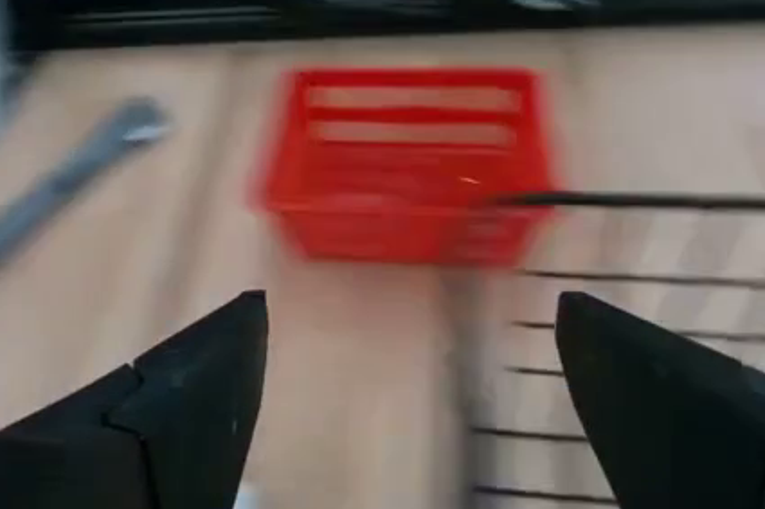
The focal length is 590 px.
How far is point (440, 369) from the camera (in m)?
0.282
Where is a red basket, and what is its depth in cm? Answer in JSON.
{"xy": [407, 141], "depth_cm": 36.8}
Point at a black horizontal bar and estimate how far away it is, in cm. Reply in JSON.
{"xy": [679, 281], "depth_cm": 30.4}
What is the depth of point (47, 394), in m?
0.288
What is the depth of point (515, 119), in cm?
34.0
